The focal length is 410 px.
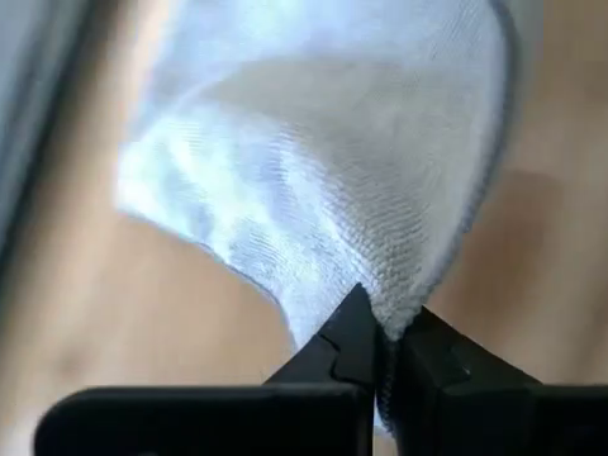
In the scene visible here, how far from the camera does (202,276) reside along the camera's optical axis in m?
0.30

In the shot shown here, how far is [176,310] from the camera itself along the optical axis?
30.6 centimetres

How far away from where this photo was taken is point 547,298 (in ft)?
0.71

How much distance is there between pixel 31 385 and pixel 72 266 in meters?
0.10

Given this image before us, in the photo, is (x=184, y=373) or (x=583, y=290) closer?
(x=583, y=290)

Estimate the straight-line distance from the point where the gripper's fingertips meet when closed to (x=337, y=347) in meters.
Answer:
0.04

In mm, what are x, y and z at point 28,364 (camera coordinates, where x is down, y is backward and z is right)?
(112, -355, -224)

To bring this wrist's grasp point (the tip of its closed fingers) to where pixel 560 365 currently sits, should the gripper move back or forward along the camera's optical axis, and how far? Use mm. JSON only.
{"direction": "forward", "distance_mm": 104}

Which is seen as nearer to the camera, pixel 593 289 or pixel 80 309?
pixel 593 289

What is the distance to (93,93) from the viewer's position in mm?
348

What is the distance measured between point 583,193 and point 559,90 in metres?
0.06

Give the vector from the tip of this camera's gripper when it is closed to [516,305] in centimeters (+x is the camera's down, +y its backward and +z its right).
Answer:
(2.4, -11.4, 10.0)

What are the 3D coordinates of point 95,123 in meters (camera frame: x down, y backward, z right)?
(-0.084, -0.346, -0.166)

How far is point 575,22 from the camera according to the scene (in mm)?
219

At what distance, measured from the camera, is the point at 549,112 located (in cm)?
22.2

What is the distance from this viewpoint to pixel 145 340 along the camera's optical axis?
1.031 ft

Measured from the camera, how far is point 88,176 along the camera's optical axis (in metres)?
0.34

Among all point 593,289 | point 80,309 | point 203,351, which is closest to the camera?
point 593,289

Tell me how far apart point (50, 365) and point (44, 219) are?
4.65 inches

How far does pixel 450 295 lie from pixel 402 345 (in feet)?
0.58

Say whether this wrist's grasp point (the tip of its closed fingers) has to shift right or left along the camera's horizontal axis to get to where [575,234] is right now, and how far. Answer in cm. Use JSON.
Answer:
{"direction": "right", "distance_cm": 13.0}

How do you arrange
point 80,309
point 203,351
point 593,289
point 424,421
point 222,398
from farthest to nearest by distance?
point 80,309, point 203,351, point 593,289, point 424,421, point 222,398

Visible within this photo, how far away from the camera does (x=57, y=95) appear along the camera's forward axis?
361 mm

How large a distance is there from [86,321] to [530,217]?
32.9 cm

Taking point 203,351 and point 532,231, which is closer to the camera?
point 532,231

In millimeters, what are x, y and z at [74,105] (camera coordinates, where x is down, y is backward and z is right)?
(-100, -354, -187)
